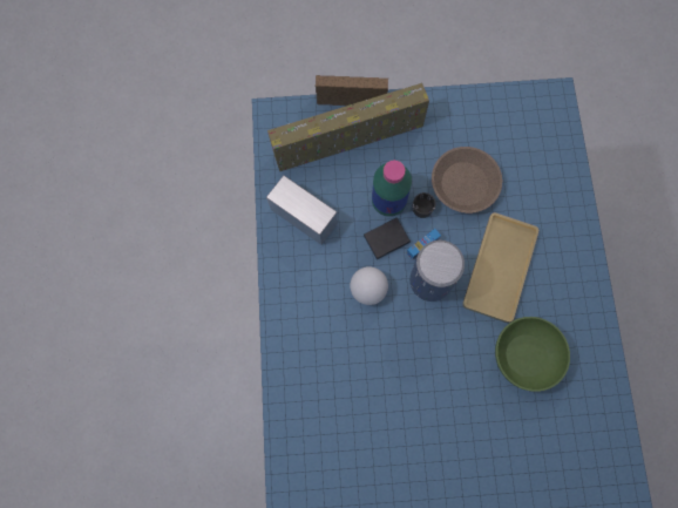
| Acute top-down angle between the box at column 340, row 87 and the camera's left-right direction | 3 degrees |
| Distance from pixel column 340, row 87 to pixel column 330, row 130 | 95 mm |
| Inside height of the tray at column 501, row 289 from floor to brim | 9 mm |
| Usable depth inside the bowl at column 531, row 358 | 35 mm |
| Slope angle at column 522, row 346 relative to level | 0 degrees |
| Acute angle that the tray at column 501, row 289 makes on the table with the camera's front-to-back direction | 23 degrees |
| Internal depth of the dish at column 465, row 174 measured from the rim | 21 mm |
